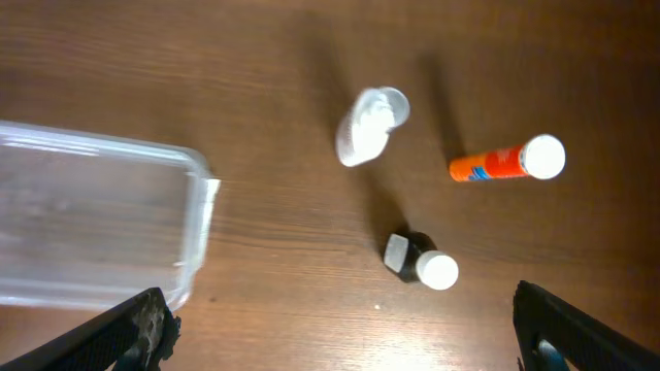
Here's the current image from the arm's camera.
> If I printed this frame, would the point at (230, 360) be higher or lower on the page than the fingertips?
lower
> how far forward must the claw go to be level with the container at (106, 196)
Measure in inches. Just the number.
9.5
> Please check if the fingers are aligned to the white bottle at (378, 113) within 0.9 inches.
nope
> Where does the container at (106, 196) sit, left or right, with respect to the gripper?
left
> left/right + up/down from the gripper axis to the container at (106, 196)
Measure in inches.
left by 9.2; down by 3.4
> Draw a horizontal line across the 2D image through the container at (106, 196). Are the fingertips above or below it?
below
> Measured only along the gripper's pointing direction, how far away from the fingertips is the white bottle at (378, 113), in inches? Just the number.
7.3
